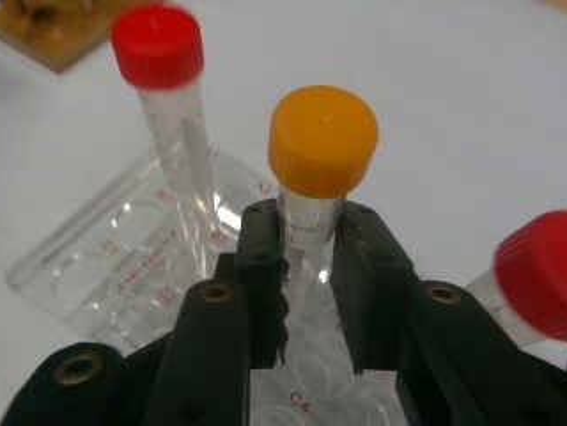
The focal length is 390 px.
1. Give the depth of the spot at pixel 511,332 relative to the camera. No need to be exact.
Around 6 cm
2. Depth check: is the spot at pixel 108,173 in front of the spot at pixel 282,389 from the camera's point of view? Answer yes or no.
No
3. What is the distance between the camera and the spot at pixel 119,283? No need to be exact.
Around 12 cm
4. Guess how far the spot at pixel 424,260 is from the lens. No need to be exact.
Around 20 cm
